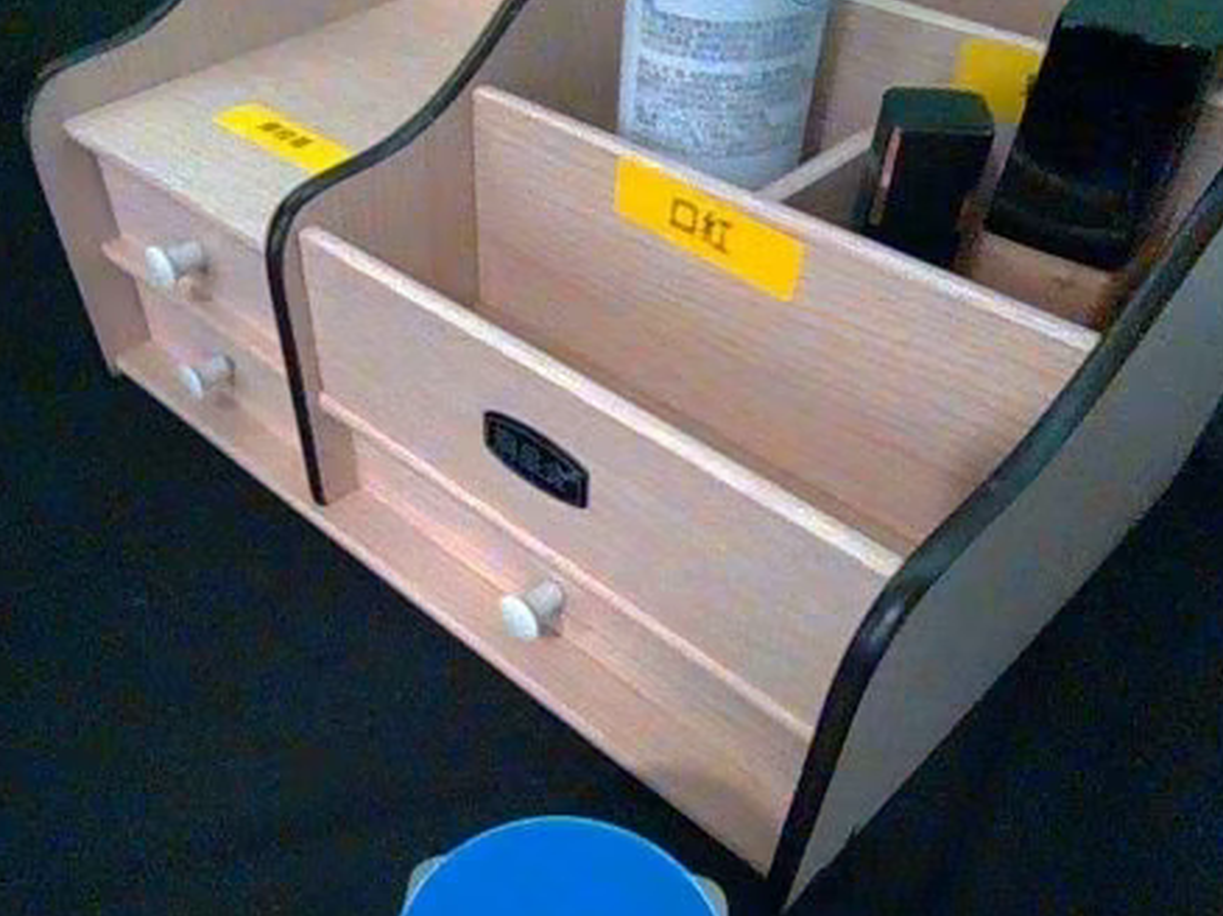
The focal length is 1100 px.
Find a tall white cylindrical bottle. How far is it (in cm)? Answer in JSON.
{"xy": [721, 15], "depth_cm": 22.4}
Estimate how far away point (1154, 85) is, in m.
0.182
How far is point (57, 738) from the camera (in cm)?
27.2
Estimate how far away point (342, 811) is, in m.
0.257
